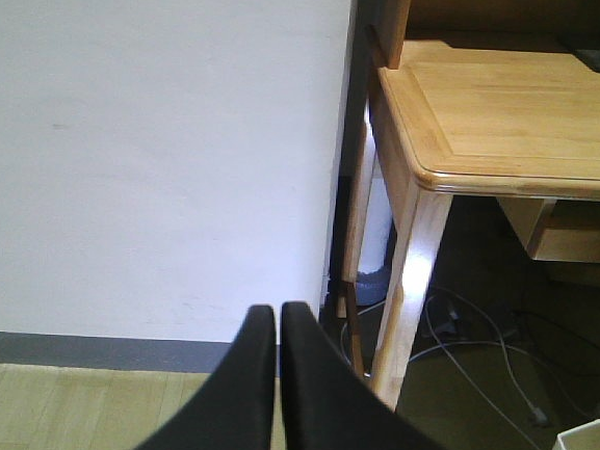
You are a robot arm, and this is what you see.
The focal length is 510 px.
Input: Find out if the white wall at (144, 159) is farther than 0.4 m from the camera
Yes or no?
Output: yes
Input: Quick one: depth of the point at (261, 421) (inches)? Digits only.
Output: 2.9
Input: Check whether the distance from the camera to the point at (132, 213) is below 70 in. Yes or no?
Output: yes
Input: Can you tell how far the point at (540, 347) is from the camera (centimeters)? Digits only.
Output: 135.0
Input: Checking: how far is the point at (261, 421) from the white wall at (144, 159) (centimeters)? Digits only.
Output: 83.4
